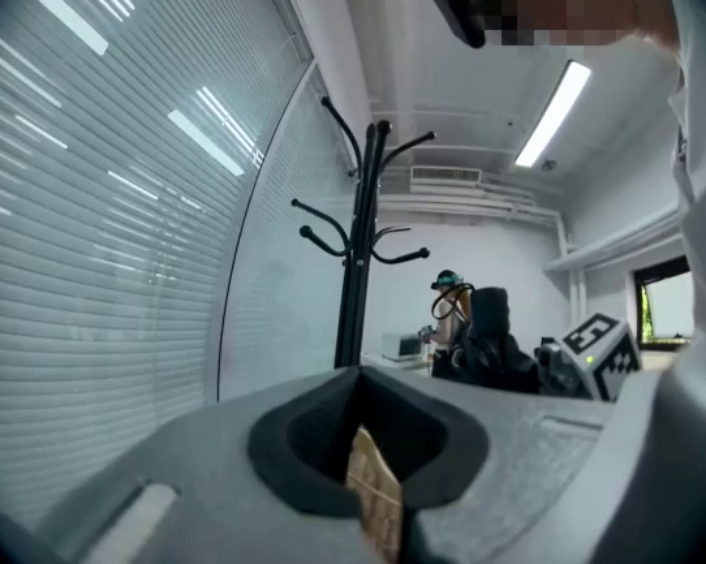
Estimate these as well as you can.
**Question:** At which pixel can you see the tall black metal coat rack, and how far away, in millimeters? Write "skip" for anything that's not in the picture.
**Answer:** <364, 246>, 399 millimetres

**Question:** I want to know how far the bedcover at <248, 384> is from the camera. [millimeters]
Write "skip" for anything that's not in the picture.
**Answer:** skip

